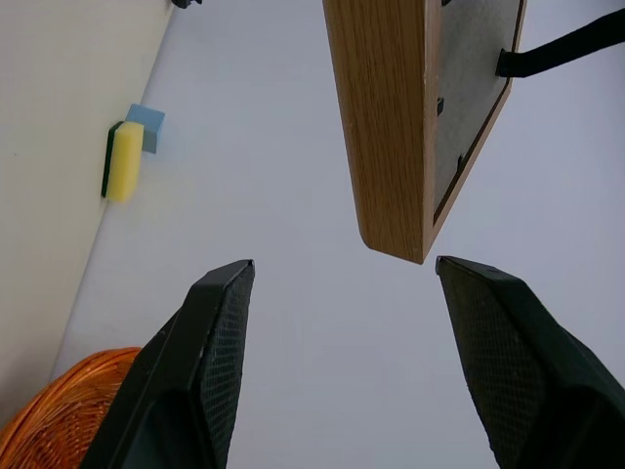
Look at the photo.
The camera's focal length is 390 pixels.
In the depth comparison of point (56, 328) and point (104, 218), the closer one is point (56, 328).
The range from the camera to point (16, 427) is 0.328 metres.
Of point (441, 268) and point (150, 351), the camera is farther from point (441, 268).
Measured from the camera, point (102, 183) is 0.515 metres away.
